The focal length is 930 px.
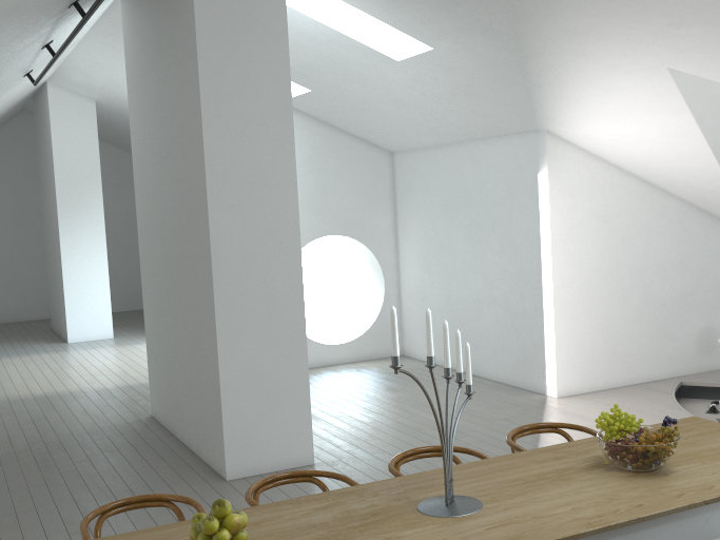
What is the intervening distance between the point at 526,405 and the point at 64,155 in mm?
9336

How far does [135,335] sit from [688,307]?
9297mm

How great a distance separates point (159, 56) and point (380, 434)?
371 centimetres

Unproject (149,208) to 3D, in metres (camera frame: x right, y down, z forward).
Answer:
(-1.94, -0.57, 8.78)

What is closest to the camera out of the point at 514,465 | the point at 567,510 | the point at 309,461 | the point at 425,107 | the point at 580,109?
the point at 567,510

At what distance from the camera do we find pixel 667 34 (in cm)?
603

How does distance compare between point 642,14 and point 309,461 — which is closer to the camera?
point 642,14

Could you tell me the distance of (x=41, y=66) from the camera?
1122cm

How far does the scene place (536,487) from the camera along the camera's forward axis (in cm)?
389

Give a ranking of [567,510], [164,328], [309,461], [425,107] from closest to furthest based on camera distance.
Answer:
[567,510] < [309,461] < [164,328] < [425,107]

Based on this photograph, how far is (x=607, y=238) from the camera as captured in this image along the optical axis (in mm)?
9253

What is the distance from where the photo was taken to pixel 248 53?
6982 mm

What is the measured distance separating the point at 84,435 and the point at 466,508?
5.99m

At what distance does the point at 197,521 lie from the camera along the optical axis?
3.37 meters

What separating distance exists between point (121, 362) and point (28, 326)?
5.74m

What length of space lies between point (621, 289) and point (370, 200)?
3.70 metres

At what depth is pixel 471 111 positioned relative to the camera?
909 cm

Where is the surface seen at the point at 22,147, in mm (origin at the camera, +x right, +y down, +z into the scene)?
(-6566, -2397, 18656)

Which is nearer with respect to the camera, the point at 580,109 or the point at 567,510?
the point at 567,510

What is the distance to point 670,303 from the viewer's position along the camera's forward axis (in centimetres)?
964

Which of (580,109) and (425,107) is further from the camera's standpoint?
(425,107)

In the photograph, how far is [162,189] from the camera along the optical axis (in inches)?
323

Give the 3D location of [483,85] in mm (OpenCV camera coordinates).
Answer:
(1097, -1635, 8252)
